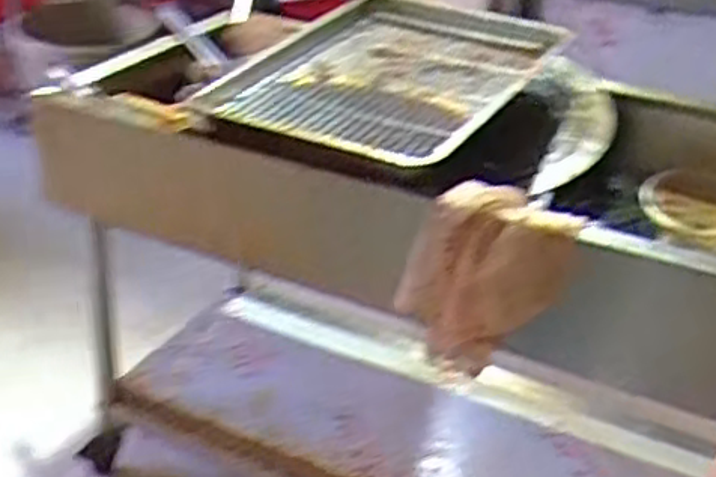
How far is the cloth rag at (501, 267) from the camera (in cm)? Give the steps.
Opposite edges: (521, 189), (439, 361)
True span ≈ 24.6 cm
Span in pixels = √((521 - 439)² + (361 - 189)²) = 191 px
Focal length ≈ 900 px
Distance from the camera = focal length × true span / span in pixels = 900 × 24.6 / 191 = 115.9 cm
